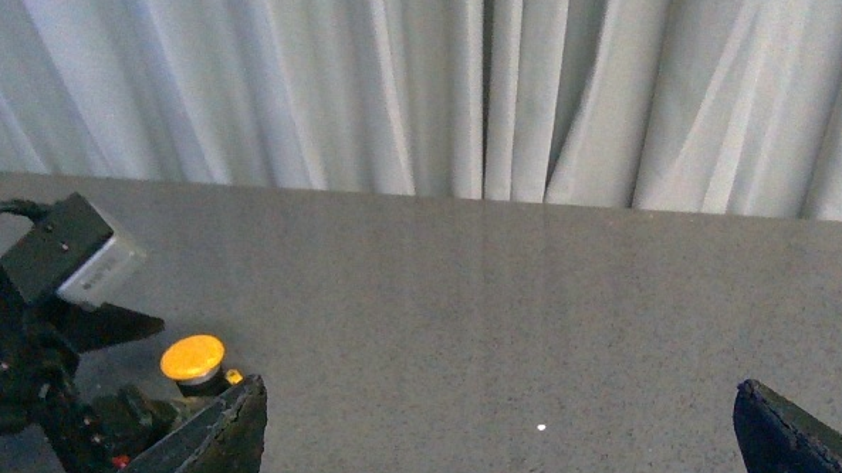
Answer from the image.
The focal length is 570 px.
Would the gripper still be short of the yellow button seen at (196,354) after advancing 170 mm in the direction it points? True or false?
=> True.
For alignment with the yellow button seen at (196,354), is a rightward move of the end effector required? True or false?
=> False.
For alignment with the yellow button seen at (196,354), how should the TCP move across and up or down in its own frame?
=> 174 mm to the left; 159 mm down.
